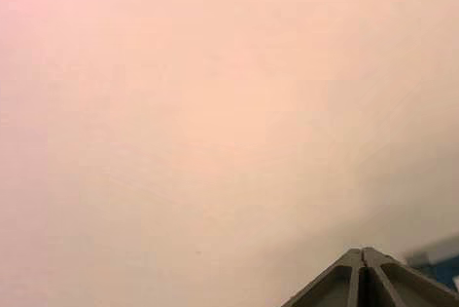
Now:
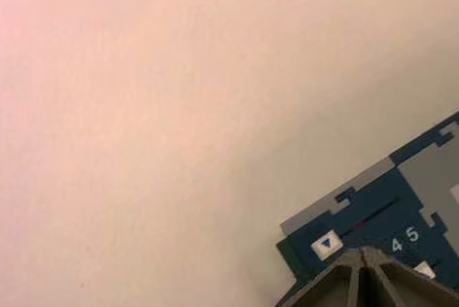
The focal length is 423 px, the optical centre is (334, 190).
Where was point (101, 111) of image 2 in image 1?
[252, 92]
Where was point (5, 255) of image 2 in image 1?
[132, 206]
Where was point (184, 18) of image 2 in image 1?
[350, 22]
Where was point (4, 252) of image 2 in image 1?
[132, 203]
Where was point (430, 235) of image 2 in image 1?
out of view
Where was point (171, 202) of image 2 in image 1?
[298, 196]
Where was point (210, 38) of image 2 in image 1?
[370, 47]
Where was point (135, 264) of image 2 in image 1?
[249, 248]
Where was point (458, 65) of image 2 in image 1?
out of view
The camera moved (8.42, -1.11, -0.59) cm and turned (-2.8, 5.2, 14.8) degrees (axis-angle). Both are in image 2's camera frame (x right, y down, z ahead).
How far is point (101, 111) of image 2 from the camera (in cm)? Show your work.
Match in image 1: (252, 92)
Lens distortion: small
Without the rotation = (252, 92) rotated by (2.8, -5.2, -14.8) degrees = (184, 98)
Parallax in x = 184 − 101 = 83 px
Pixels from centre = 184 − 334 = -150 px
Depth = (focal length × move right − pixels from centre × move ahead) ÷ parallax = (423 × 8.42 − (-150) × (-0.59)) ÷ 83 = (3561.66 − 88.5) ÷ 83 = 3473.16 ÷ 83 = 41.8 cm
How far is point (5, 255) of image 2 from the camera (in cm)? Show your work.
Match in image 1: (132, 206)
Lens distortion: too large to triangulate
Depth ≈ 37.7 cm
